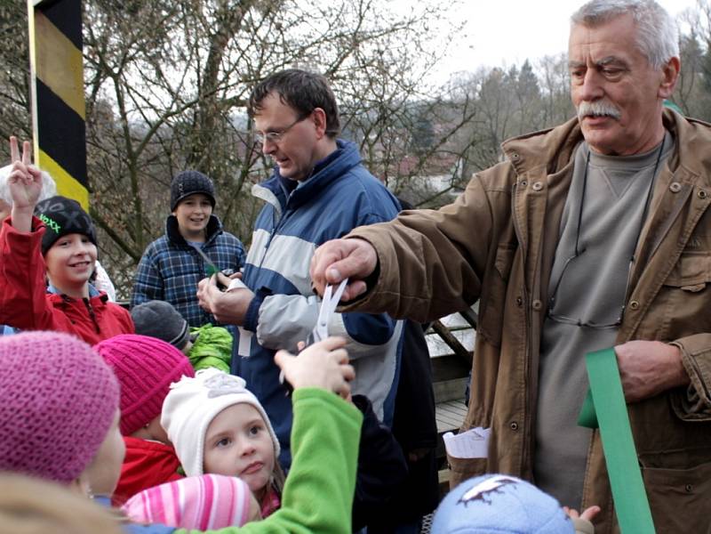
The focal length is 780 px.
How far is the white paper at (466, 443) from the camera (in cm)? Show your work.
Edge pixels: (442, 439), (490, 436)
Physical size ≈ 14.3 cm
Size in the image = √((490 - 442)² + (439 - 436)²) = 48 px
Depth = focal length · physical size / size in the image = 780 · 14.3 / 48 = 232.4 cm
